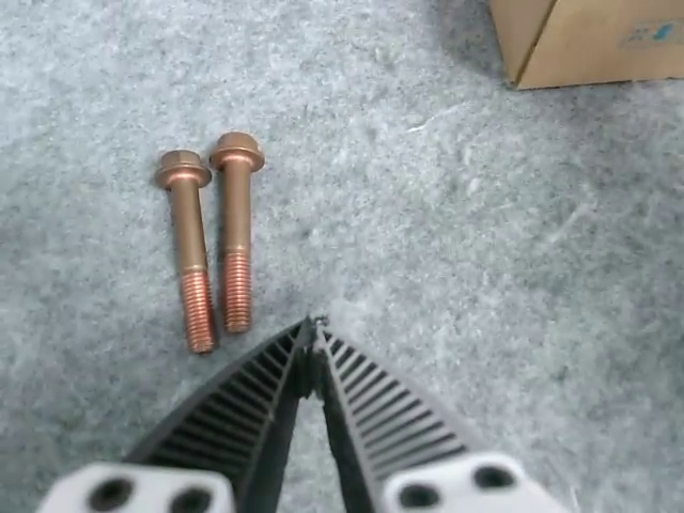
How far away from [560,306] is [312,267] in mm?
87

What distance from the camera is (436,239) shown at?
0.582ft

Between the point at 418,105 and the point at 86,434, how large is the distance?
17.1 centimetres

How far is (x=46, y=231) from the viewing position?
18.3 cm

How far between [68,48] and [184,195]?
10.5 centimetres

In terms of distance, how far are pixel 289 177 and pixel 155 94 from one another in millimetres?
72

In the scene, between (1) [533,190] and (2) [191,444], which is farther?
(1) [533,190]

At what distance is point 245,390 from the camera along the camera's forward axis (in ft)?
0.325

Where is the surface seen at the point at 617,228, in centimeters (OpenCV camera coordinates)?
(10.0, -1.0, 17.7)

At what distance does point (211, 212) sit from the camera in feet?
0.604

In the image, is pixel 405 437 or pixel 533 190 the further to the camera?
pixel 533 190

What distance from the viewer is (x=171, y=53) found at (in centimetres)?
21.5

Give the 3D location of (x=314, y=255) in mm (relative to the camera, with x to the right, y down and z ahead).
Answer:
(-10, 0, 177)

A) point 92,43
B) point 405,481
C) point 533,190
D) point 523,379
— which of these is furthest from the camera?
point 92,43

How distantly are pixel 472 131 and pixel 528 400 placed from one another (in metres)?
0.104

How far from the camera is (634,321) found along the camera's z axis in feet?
0.537

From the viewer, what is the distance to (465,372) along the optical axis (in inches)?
6.30

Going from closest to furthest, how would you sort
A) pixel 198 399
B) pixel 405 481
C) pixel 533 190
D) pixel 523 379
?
pixel 405 481 < pixel 198 399 < pixel 523 379 < pixel 533 190

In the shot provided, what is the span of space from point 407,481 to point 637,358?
123 millimetres

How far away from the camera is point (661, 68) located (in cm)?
19.7

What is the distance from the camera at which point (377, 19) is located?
21.9 cm

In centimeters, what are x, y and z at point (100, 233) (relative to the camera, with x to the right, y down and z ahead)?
(-9.0, -0.8, 18.2)

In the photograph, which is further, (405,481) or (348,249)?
(348,249)
